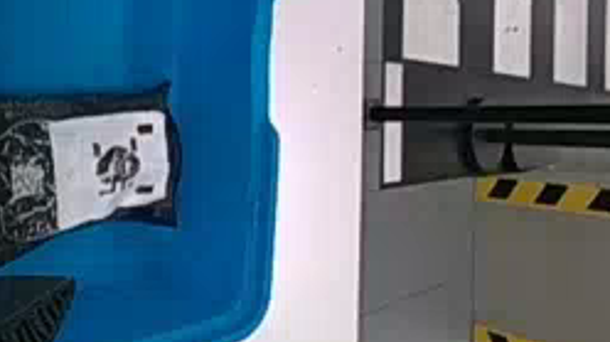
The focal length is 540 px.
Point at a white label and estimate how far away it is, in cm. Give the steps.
Pixel: (109, 153)
Edge pixels: (105, 115), (115, 211)
Size in the image = √((115 − 105)² + (211 − 115)²) = 97 px
True size ≈ 5.0 cm
Depth = focal length × true size / size in the image = 540 × 5.0 / 97 = 27.8 cm
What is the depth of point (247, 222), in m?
0.30
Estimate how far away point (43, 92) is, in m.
0.29
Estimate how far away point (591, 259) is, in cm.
190.4
